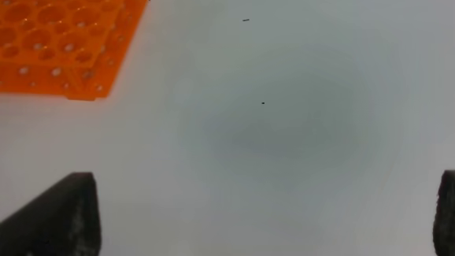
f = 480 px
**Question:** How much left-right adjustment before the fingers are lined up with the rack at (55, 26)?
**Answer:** left: 7.2 in

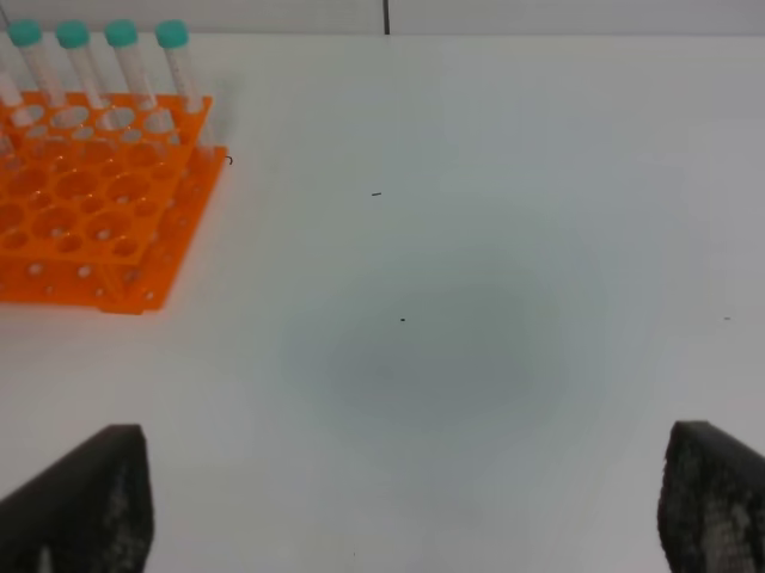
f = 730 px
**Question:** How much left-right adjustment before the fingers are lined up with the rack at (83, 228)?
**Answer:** left: 7.0 in

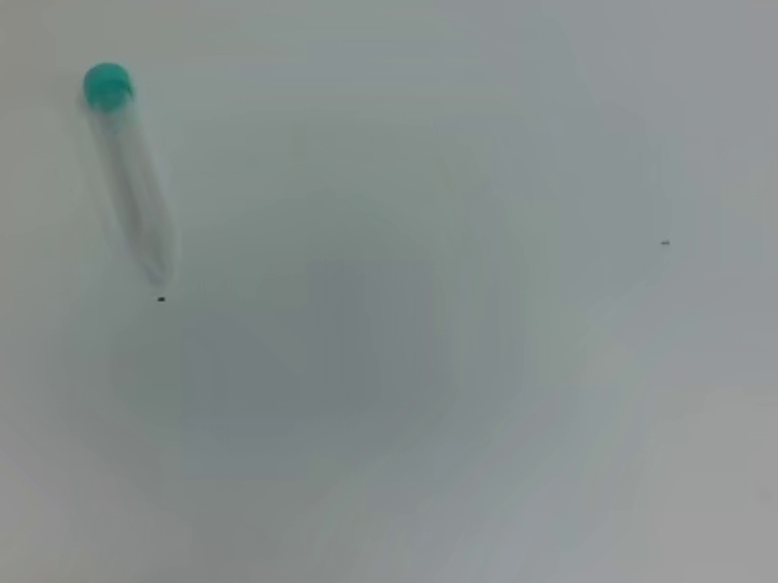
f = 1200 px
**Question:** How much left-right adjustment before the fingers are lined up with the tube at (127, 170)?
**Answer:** left: 2.7 in

